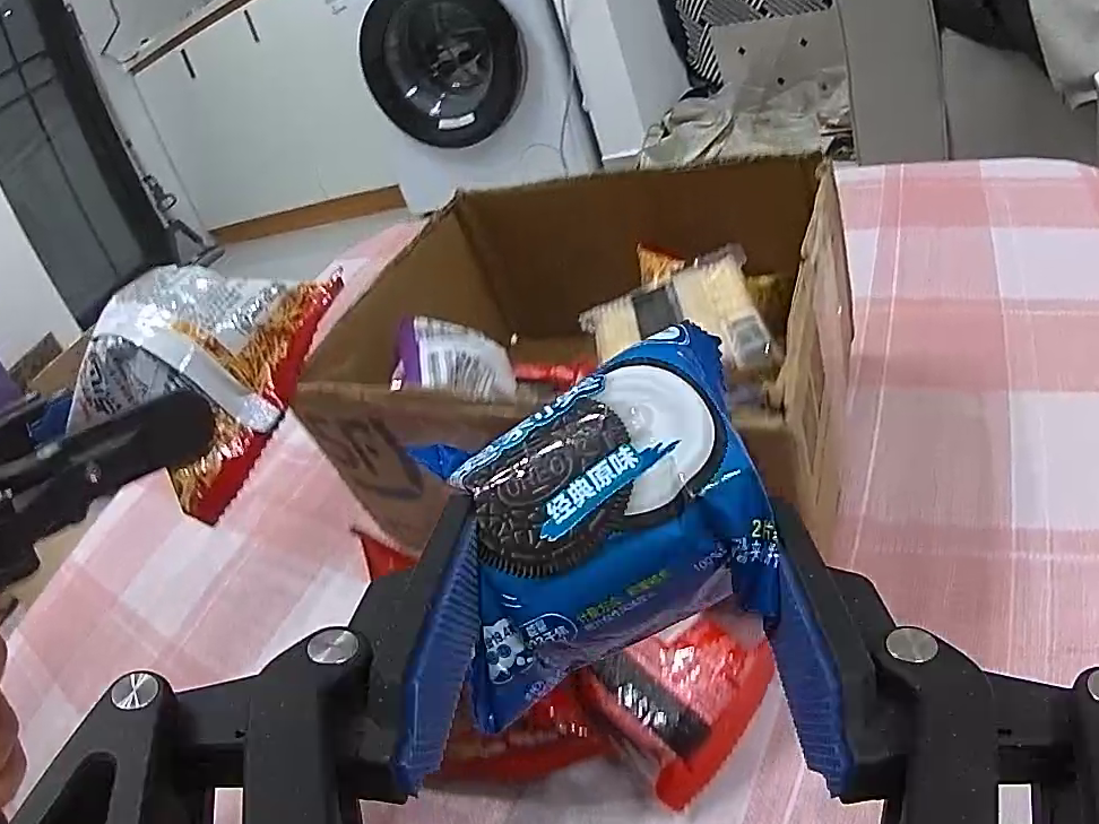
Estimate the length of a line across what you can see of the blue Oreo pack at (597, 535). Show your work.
Physical size ≈ 4.2 cm
Opposite edges: (547, 406), (638, 638)
Apparent size = √((638 − 547)² + (638 − 406)²) = 249 px
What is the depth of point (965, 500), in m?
0.237
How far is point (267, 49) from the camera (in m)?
1.873
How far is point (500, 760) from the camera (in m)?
0.188
